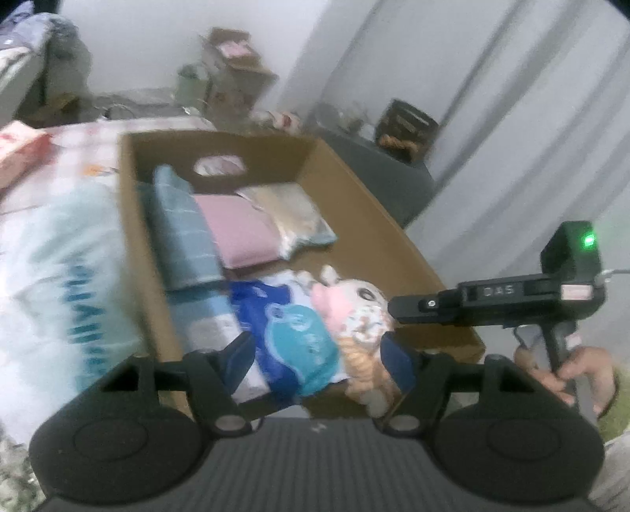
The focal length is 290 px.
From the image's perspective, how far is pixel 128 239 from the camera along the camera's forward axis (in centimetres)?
18.8

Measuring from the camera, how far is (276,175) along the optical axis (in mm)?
441

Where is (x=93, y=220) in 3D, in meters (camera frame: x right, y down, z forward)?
(-0.174, -0.037, 0.173)

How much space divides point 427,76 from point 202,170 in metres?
1.296

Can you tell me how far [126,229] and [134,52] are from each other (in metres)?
1.809

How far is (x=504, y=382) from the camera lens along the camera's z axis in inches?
3.03

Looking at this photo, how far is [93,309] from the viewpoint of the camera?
0.144m

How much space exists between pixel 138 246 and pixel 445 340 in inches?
13.12

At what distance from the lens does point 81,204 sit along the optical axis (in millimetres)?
169

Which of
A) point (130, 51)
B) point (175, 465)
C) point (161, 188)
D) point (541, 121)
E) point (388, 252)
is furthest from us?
point (130, 51)

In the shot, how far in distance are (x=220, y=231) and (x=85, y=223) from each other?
0.571 feet

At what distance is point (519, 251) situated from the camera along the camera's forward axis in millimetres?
1009

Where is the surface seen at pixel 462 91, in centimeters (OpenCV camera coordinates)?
(64.4, -80.2, 104.4)

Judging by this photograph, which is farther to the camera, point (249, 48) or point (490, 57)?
point (249, 48)

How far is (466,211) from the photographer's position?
3.727 ft

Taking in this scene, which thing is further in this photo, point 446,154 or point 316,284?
point 446,154

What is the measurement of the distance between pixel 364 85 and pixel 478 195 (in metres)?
0.869

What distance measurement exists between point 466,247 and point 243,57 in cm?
153.0

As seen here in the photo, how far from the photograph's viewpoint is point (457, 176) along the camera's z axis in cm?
112.4

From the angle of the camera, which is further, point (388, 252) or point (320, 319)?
point (388, 252)

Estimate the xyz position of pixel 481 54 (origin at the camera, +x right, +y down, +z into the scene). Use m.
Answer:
(0.721, -0.959, 0.900)

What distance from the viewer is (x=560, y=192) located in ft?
2.679

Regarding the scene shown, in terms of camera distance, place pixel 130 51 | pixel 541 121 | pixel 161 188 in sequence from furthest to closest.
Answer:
pixel 130 51 → pixel 541 121 → pixel 161 188
